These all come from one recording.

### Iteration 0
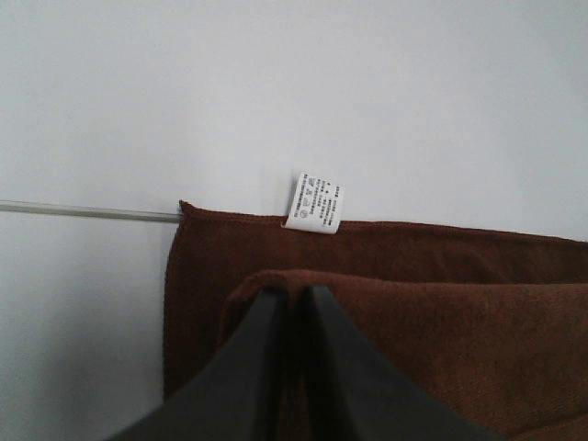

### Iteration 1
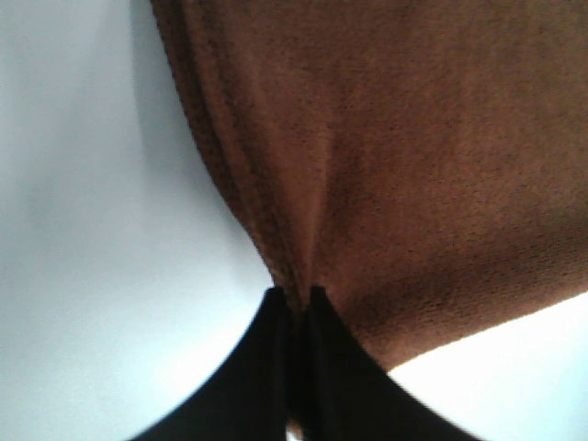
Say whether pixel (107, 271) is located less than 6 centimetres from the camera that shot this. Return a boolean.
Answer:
False
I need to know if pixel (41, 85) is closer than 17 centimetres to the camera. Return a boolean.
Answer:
True
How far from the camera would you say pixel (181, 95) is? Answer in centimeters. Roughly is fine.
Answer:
13
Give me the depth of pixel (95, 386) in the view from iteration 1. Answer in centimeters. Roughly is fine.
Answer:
14
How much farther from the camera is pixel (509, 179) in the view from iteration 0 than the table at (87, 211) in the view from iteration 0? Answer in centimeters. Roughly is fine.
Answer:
13
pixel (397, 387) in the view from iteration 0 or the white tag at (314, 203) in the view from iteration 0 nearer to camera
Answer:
pixel (397, 387) in the view from iteration 0
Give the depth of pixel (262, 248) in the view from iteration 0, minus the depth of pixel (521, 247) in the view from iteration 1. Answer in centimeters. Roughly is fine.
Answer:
4
